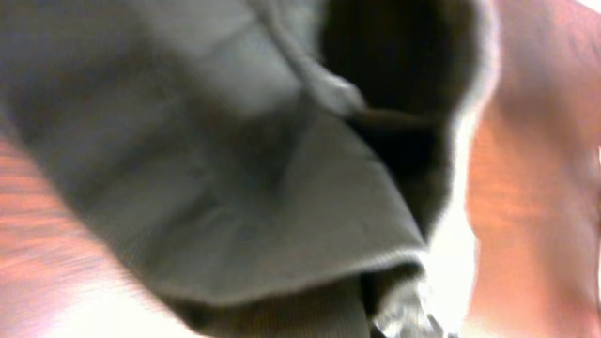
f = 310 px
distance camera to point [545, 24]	17.5 in
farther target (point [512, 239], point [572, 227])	point [572, 227]
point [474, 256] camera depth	13.6 in
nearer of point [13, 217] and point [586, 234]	point [13, 217]
